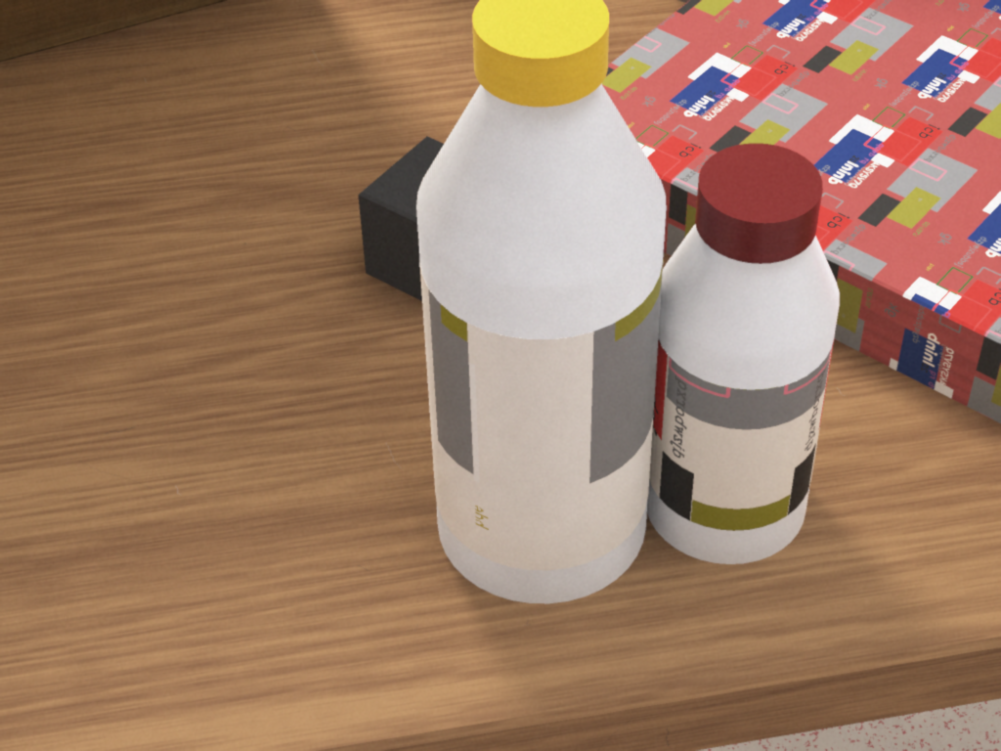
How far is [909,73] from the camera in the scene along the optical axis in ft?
2.011

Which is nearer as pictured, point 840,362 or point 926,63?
point 840,362

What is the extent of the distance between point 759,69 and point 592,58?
0.236m

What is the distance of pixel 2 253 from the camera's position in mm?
605

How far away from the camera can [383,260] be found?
0.583m

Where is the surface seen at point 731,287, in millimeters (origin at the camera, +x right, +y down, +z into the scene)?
(57, -22, 444)

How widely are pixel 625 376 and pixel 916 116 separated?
0.202 m

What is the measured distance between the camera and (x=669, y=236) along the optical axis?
59.2 cm

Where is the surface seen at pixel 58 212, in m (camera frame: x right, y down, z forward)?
(-0.151, -0.056, 0.619)

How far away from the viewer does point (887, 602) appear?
49.9 cm

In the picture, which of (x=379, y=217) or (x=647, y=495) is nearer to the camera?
(x=647, y=495)

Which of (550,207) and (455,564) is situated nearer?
(550,207)

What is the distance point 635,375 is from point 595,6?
0.097 meters

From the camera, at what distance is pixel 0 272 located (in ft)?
1.965

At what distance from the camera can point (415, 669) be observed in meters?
0.487

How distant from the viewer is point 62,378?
1.852ft

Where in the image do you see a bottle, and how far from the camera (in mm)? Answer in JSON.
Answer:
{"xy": [541, 311], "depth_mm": 420}

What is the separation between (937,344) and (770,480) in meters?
0.089
